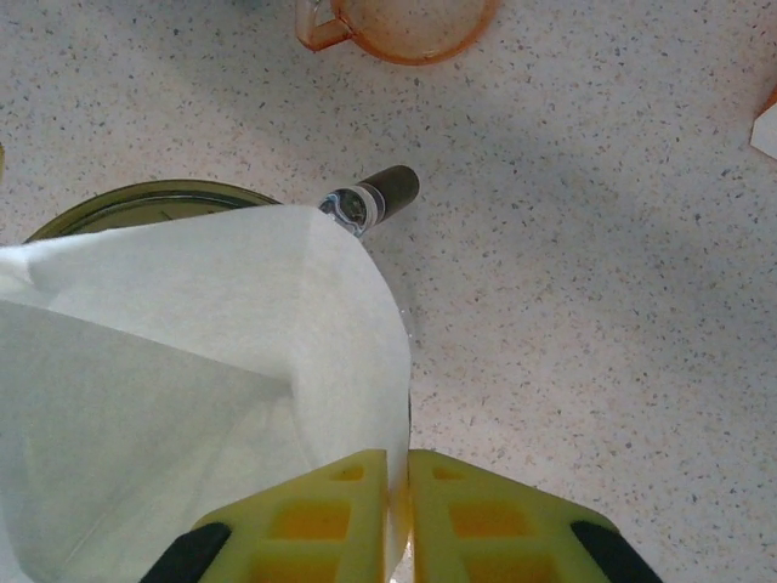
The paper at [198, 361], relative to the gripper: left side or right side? Left
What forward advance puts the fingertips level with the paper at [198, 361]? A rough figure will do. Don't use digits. Two inches
